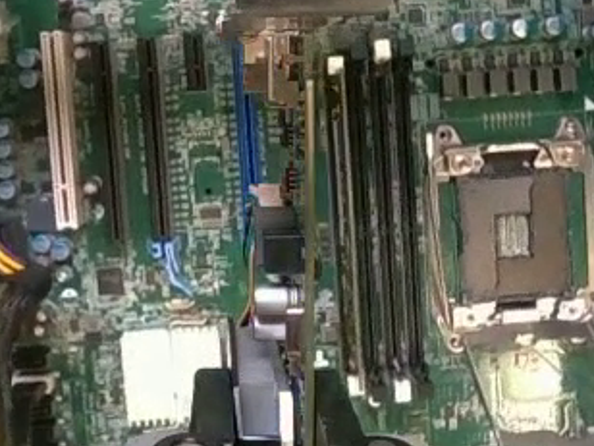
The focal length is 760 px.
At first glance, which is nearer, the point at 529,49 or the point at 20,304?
the point at 20,304

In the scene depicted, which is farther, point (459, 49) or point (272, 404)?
point (459, 49)

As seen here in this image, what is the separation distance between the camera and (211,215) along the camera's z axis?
1.109 ft

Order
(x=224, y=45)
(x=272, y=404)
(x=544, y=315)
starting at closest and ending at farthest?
(x=272, y=404) → (x=224, y=45) → (x=544, y=315)

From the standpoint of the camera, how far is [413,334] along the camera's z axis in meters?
0.352

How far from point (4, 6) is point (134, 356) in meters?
0.166

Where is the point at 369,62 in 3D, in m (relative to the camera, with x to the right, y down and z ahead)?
(0.031, -0.069, 0.329)

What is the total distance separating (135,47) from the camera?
32.3 cm

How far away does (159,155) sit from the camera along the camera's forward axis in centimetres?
32.5

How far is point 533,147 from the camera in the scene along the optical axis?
0.345 metres

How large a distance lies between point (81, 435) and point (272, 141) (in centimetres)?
16.0

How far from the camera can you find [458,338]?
35.5cm

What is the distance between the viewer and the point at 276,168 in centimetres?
33.9

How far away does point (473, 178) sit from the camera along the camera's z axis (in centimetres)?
34.6

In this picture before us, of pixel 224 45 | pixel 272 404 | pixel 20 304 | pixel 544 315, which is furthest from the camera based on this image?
pixel 544 315

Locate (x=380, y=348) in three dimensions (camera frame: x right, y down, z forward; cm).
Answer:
(3.6, 5.5, 34.9)

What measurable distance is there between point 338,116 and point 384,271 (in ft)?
0.234

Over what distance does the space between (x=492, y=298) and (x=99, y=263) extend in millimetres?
177

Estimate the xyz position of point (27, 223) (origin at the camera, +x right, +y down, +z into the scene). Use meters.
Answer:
(-0.119, 0.000, 0.326)

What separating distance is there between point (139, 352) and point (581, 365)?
0.200 metres

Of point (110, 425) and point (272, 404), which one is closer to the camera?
point (272, 404)

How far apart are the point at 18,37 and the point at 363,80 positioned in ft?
0.504

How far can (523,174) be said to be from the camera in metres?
0.348
